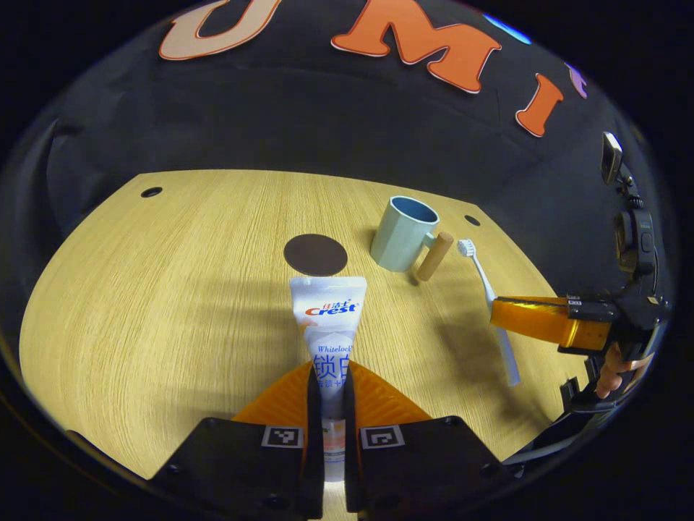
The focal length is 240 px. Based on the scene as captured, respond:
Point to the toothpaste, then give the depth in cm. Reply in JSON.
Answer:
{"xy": [329, 325], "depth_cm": 12.6}

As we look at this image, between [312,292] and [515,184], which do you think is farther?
[515,184]

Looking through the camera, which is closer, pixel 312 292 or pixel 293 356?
pixel 312 292

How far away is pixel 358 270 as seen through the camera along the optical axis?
0.334 meters

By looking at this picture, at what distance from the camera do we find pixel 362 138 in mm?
470

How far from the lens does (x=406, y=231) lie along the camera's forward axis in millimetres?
306

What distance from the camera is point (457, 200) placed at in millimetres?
678

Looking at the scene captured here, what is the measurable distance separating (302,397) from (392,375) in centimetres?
15.6

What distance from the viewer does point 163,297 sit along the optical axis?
213mm

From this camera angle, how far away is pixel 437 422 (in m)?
0.065

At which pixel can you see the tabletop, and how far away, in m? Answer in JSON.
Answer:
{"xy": [170, 289], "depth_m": 0.224}

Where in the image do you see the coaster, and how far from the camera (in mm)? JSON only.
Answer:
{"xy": [315, 255], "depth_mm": 335}

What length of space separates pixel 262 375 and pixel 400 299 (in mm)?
208

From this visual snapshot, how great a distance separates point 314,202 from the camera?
1.478 feet

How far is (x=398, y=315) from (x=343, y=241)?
0.537ft

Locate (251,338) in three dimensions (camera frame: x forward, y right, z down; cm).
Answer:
(21.5, -9.9, 9.2)

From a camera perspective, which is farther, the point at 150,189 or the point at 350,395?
the point at 150,189

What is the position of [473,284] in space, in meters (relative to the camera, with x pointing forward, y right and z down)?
(0.375, 0.230, 0.046)

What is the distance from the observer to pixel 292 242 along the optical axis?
34.3 centimetres

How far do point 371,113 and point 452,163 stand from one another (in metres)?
0.288
